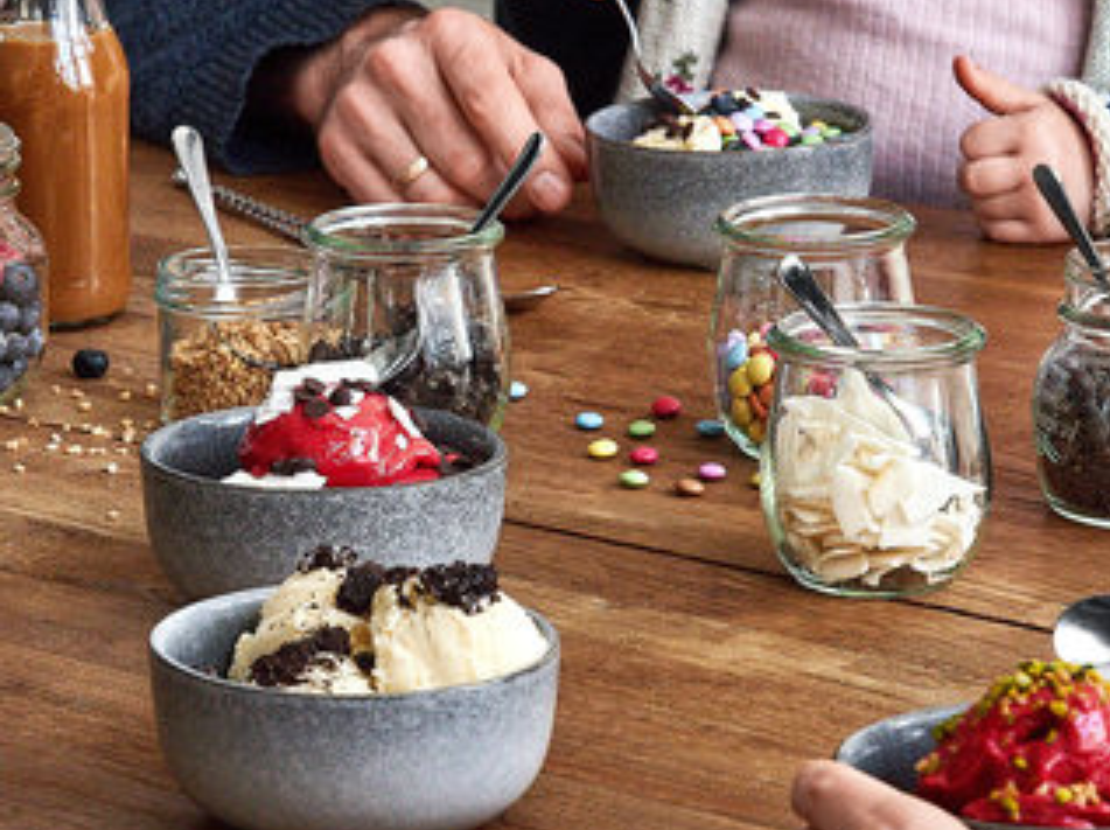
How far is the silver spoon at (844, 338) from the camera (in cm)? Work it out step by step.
Opposite edges: (782, 259), (920, 438)
Physical size across the line of sight ≈ 7.3 cm
Apparent size = √((920 - 782)² + (438 - 259)²) = 226 px
Focal length ≈ 4210 px
Distance from the camera = focal length · physical size / apparent size = 4210 · 7.3 / 226 = 136.0 cm
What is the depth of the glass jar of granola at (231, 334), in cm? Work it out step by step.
Opposite edges: (195, 247), (195, 416)
Physical size across the line of sight ≈ 5.8 cm
Apparent size = 416 - 247 = 169 px
Distance from the camera = focal length · physical size / apparent size = 4210 · 5.8 / 169 = 144.5 cm
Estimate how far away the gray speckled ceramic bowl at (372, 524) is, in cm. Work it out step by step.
Opposite edges: (144, 515), (507, 468)
Physical size across the line of sight ≈ 10.9 cm
Apparent size = √((507 - 144)² + (515 - 468)²) = 366 px
Distance from the camera = focal length · physical size / apparent size = 4210 · 10.9 / 366 = 125.4 cm
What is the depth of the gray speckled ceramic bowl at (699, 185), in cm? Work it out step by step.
Opposite edges: (591, 187), (871, 176)
Physical size across the line of sight ≈ 11.1 cm
Apparent size = √((871 - 591)² + (187 - 176)²) = 280 px
Distance from the camera = focal length · physical size / apparent size = 4210 · 11.1 / 280 = 166.9 cm
